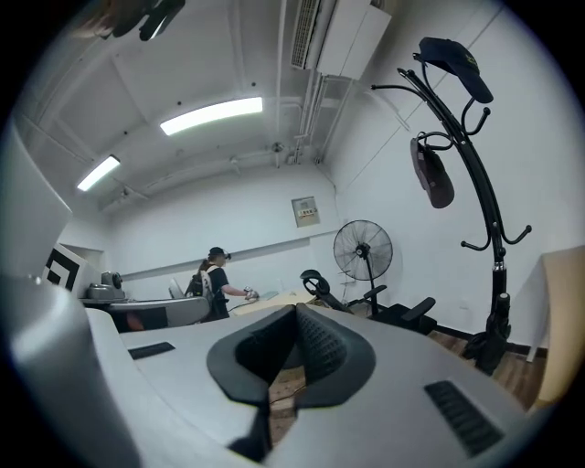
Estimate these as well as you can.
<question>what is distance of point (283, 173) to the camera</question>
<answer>283 centimeters</answer>
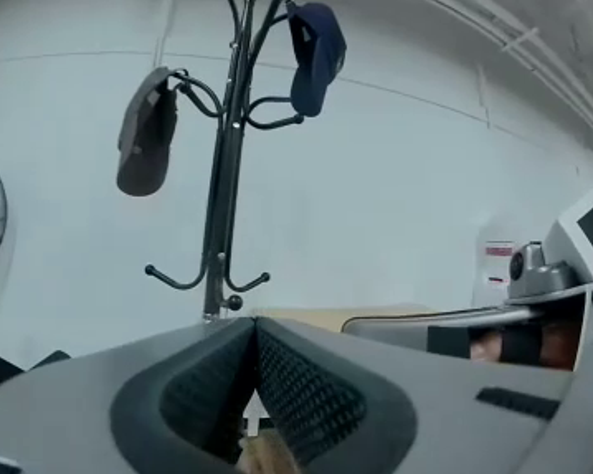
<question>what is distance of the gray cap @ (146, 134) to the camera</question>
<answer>47 centimeters</answer>
